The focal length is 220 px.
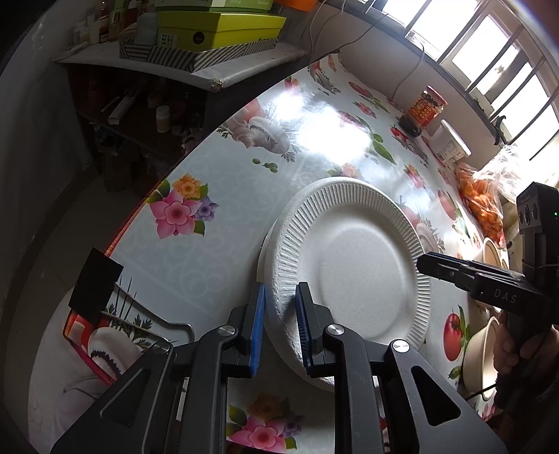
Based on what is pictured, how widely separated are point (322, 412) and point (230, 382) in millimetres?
75

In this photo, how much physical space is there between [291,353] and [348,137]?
0.929ft

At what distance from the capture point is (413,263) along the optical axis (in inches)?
7.07

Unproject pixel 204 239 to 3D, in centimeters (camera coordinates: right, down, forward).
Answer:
(-5.3, 0.3, 15.0)

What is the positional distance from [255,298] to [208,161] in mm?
131

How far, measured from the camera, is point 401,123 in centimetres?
40.6

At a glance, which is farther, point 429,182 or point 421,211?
point 429,182

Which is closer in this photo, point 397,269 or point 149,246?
point 149,246

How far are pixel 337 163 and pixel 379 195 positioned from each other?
0.08 meters

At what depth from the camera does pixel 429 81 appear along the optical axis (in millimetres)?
420

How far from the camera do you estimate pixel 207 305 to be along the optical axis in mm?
131

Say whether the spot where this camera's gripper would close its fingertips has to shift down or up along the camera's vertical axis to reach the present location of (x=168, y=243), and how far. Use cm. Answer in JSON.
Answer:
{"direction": "up", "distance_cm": 2.8}

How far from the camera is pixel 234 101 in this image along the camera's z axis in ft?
1.20

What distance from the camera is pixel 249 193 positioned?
7.05 inches

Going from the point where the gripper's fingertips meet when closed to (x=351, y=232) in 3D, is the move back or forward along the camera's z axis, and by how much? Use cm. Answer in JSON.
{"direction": "forward", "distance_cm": 3.8}

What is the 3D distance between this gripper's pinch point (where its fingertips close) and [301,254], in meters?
0.03

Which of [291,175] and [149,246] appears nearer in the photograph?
[149,246]

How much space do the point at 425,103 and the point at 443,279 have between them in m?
0.43

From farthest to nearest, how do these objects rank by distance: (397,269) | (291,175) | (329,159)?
(329,159), (291,175), (397,269)

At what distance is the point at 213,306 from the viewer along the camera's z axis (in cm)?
13.2

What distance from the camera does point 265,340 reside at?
13.3 centimetres

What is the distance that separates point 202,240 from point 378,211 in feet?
0.50

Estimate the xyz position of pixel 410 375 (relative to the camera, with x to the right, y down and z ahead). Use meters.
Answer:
(0.042, 0.045, 0.048)

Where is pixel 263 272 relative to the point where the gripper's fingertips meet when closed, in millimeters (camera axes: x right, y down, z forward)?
(-9, -11, 3)

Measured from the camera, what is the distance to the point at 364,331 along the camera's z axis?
0.14 metres

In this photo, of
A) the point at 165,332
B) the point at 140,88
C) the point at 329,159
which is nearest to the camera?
the point at 165,332

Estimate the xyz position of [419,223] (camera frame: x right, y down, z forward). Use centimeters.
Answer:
(19.5, -1.5, 25.0)
